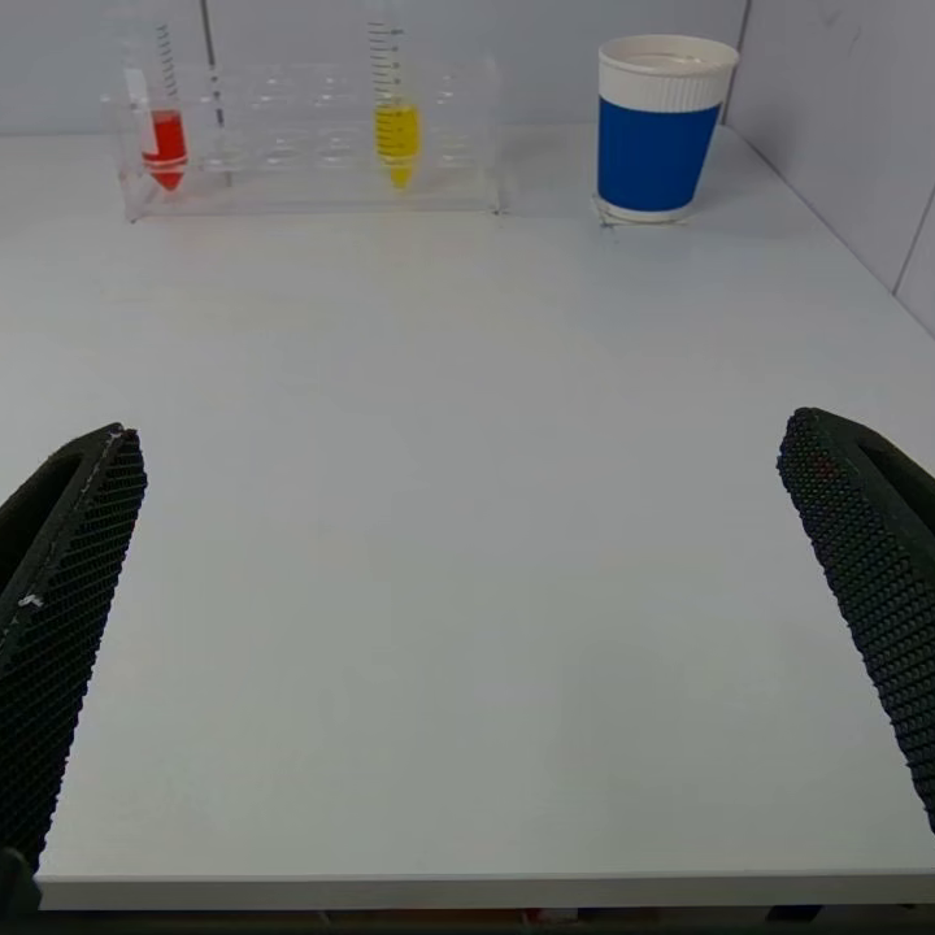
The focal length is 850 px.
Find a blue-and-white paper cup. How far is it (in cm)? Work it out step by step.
Pixel: (665, 73)
Edges: (600, 128), (713, 130)
Size in pixels = sqrt((713 - 600)^2 + (130 - 128)^2) = 113 px
True size ≈ 6.3 cm
Distance from the camera = focal length * true size / size in pixels = 850 * 6.3 / 113 = 47.4 cm
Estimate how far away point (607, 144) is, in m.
0.499
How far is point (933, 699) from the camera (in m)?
0.087
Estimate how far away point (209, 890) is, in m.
0.214
